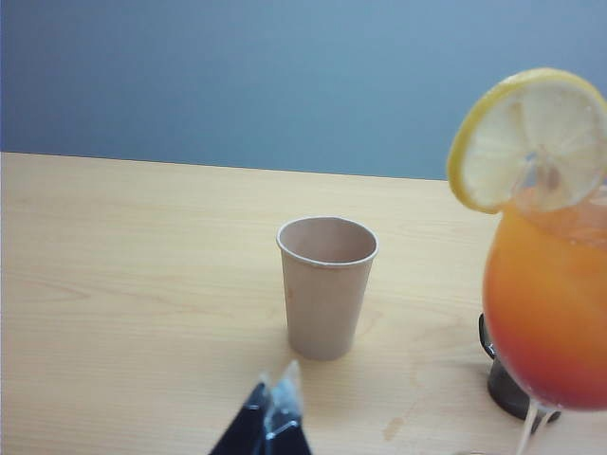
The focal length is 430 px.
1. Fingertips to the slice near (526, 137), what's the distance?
around 123 millimetres
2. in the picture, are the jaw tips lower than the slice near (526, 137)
yes
